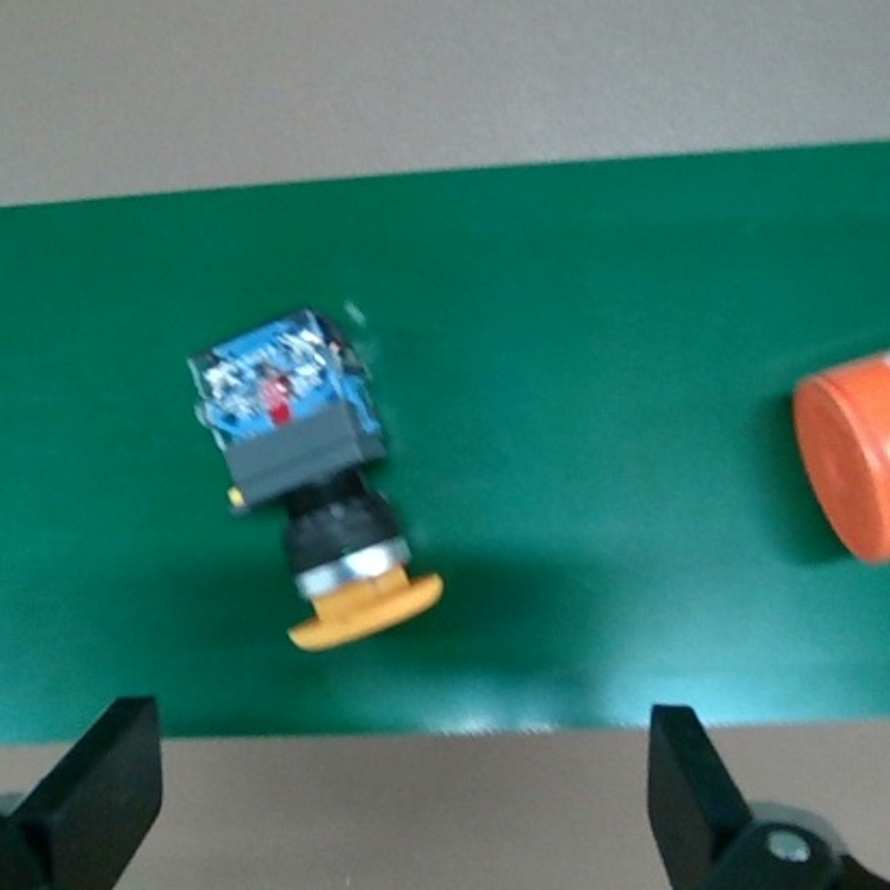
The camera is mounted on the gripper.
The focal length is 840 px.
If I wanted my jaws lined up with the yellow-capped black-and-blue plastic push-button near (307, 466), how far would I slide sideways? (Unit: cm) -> From here, 2.7 centimetres to the left.
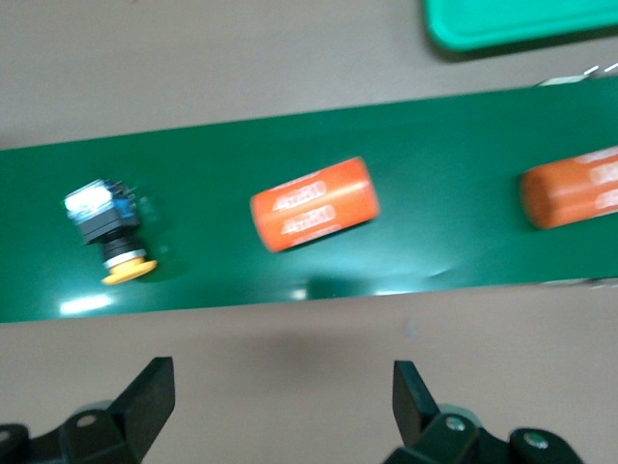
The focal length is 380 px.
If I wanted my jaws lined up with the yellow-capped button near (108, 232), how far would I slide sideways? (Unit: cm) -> From here, 13.9 centimetres to the left.
